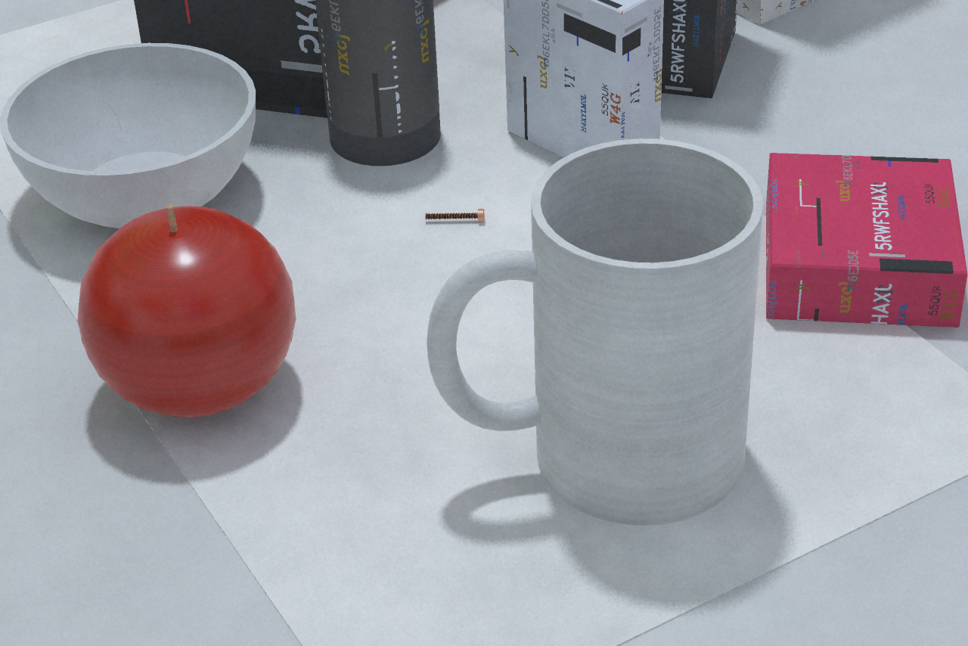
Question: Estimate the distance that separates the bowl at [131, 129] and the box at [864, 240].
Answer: 32.7 cm

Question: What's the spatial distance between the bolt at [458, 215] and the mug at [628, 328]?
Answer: 20.8 cm

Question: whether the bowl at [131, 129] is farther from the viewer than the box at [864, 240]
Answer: yes

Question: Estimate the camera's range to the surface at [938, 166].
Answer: 73.9 cm

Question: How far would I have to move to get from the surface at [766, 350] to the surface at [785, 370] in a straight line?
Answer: 1.3 cm

